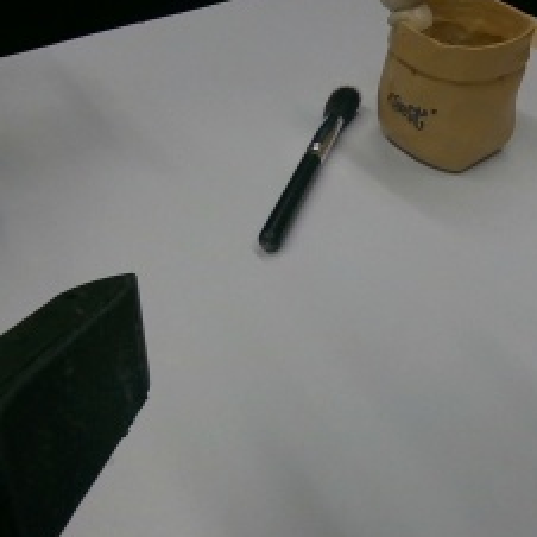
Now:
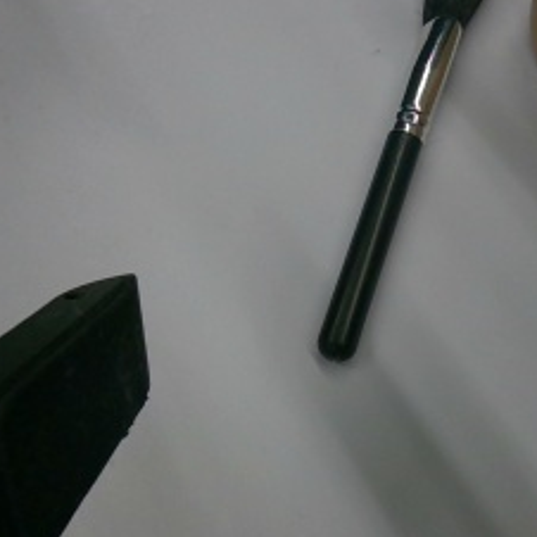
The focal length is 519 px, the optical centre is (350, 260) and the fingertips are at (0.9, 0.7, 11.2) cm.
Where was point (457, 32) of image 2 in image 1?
[341, 119]
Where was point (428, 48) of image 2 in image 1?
[326, 123]
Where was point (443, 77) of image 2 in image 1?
[333, 136]
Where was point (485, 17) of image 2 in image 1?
[358, 120]
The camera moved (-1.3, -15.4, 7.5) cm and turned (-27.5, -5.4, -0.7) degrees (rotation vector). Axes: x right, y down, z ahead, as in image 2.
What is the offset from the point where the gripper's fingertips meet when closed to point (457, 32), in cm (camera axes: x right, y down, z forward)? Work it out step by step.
Match in image 1: (341, 119)
Lens distortion: small
With the camera's turn undone = (341, 119) rotated by (27.5, 5.4, 0.7) degrees = (400, -220)
Parallax in y = -220 - 32 = -252 px
Pixels from centre = -220 - 260 = -480 px
Depth = (focal length * move down - pixels from centre * move ahead) / parallax = (519 * (-15.4) - (-480) * 7.5) / (-252) = (-7992.6 - (-3600)) / (-252) = -4392.6 / (-252) = 17.4 cm
Right of the camera = (x - centre x) * depth / focal length = (457 - 350) * 17.4 / 519 = 3.6 cm
Down from the camera = (y - centre y) * depth / focal length = (32 - 260) * 17.4 / 519 = -7.6 cm
From the fingertips = (right, down, depth) - fingertips = (3.6, -7.6, 17.4) - (0.9, 0.7, 11.2) = (2.7, -8.3, 6.2) cm
Between the fingers? no
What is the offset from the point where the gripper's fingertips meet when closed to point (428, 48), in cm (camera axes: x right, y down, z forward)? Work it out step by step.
Match in image 1: (326, 123)
Lens distortion: small
With the camera's turn undone = (326, 123) rotated by (27.5, 5.4, 0.7) degrees = (380, -212)
Parallax in y = -212 - 48 = -260 px
Pixels from centre = -212 - 260 = -472 px
Depth = (focal length * move down - pixels from centre * move ahead) / parallax = (519 * (-15.4) - (-472) * 7.5) / (-260) = (-7992.6 - (-3540)) / (-260) = -4452.6 / (-260) = 17.1 cm
Right of the camera = (x - centre x) * depth / focal length = (428 - 350) * 17.1 / 519 = 2.6 cm
Down from the camera = (y - centre y) * depth / focal length = (48 - 260) * 17.1 / 519 = -7.0 cm
From the fingertips = (right, down, depth) - fingertips = (2.6, -7.0, 17.1) - (0.9, 0.7, 11.2) = (1.7, -7.7, 5.9) cm
Between the fingers? no
